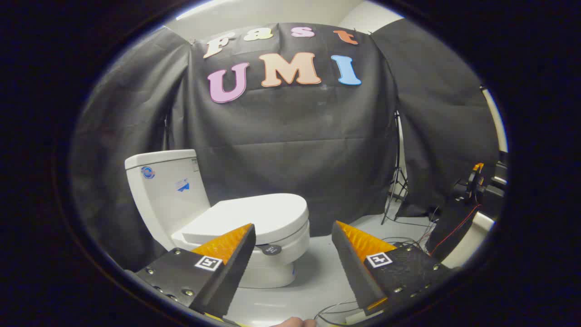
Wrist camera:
1. Checking: how far is the spot at (223, 195) from my camera right now in cm? Number only.
87.2
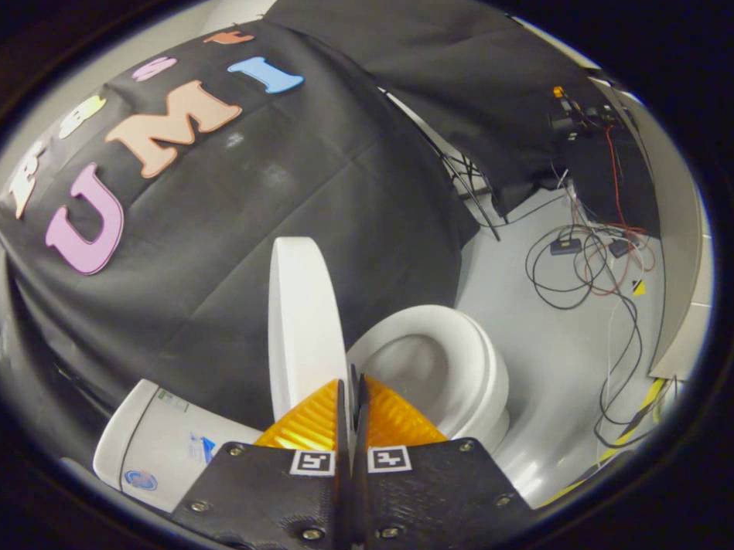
2. Checking: how far is the grey floor near (559, 361) from my camera right now in cm? Number only.
50.1
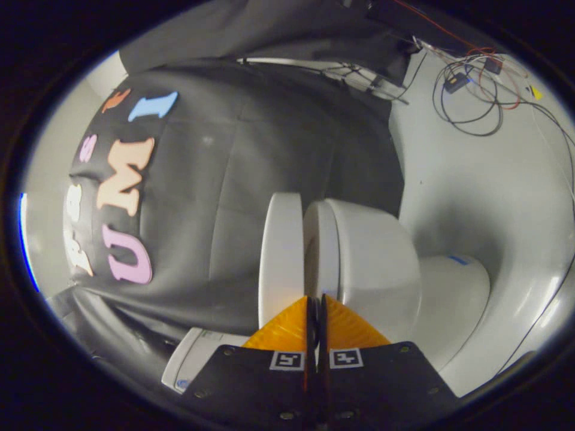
3. Checking: how far is the spot at (265, 100) from my camera right now in cm? Number only.
63.7
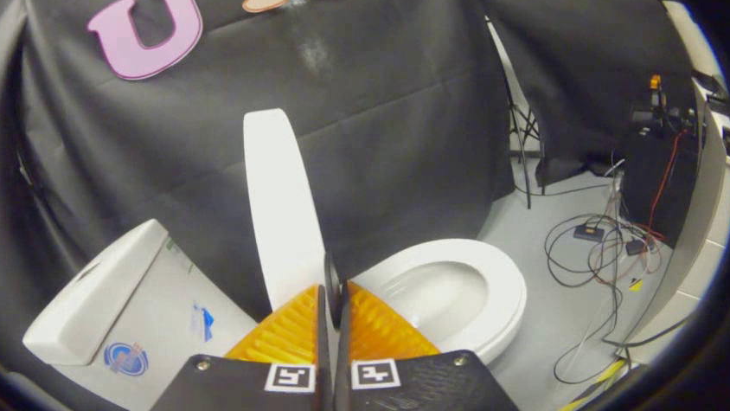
4. Checking: how far is the open bowl near (437, 294) from my camera right now in cm? Number only.
51.4
